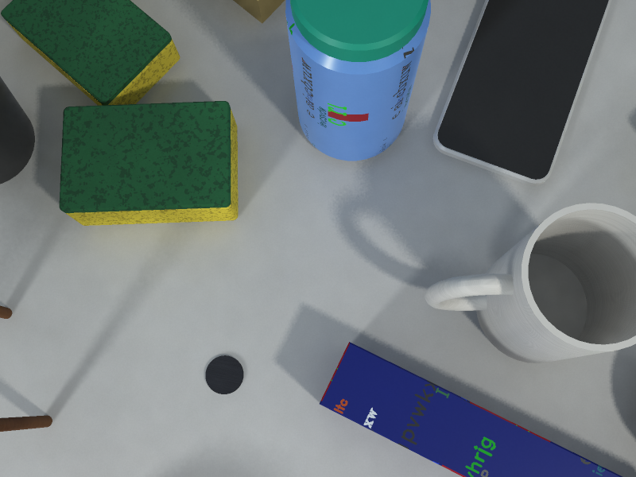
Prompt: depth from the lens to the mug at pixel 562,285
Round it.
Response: 44 cm

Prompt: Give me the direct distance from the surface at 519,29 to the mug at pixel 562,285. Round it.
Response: 16 cm

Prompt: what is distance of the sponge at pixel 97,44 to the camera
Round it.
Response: 45 cm

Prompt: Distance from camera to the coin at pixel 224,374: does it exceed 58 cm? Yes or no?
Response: no

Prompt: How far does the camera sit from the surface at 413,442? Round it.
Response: 38 cm

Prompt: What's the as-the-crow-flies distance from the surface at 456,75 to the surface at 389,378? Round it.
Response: 20 cm

